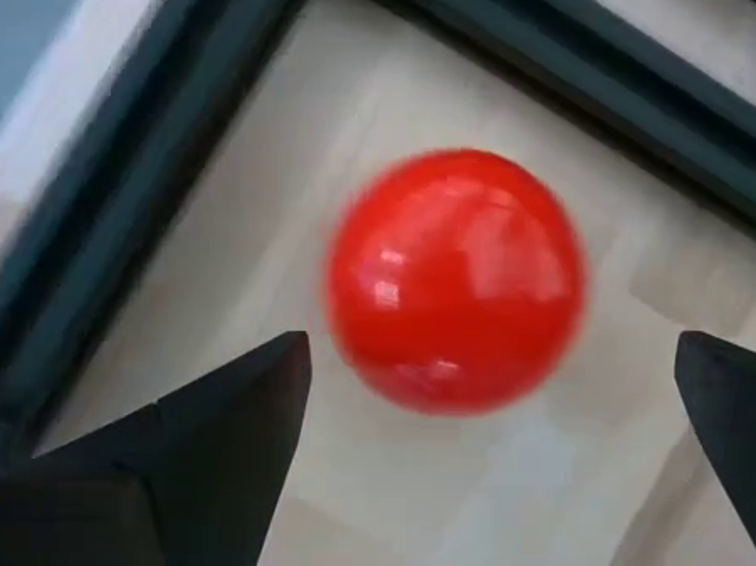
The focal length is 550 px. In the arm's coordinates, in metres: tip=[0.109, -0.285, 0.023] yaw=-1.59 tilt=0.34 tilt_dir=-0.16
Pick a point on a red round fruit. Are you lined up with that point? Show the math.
Red round fruit: pixel (452, 281)
Where the gripper would land: (505, 347)
Error right in the picture ≈ -0.011 m
Error up in the picture ≈ 0.014 m
Picture right, in the arm's axes = (cos(yaw), sin(yaw)) = (cos(-1.59), sin(-1.59)) = (-0.019, -1.000)
Picture up, in the arm's axes = (-sin(yaw), cos(yaw)) = (1.000, -0.019)
Move = error right · picture right + error up · picture up = -0.011 · (-0.019, -1.000) + 0.014 · (1.000, -0.019) = (0.014, 0.011) m
New position = tip + move = (0.109, -0.285) + (0.014, 0.011) = (0.123, -0.274) m
Length of the move = √(0.014² + 0.011²) = 0.018 m
Lined up (within 0.02 m)? 0.018 < 0.02, so yes
